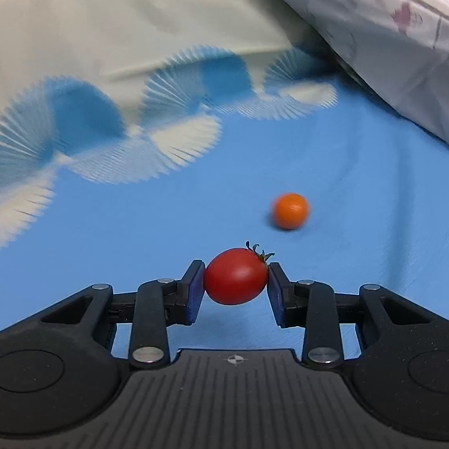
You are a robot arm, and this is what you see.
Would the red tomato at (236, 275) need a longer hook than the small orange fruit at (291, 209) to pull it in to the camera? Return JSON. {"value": "no"}
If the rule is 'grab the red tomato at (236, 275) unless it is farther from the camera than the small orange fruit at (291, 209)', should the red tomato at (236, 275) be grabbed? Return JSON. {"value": "yes"}
